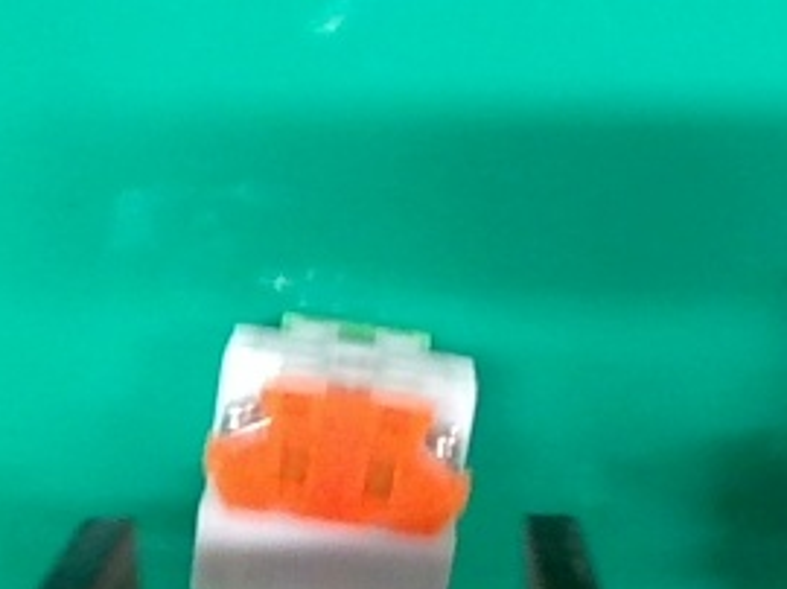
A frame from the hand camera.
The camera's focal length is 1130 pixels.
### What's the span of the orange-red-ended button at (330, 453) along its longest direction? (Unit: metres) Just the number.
0.035

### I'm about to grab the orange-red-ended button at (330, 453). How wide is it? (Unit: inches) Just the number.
0.7

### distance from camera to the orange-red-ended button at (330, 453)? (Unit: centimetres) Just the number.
15.6

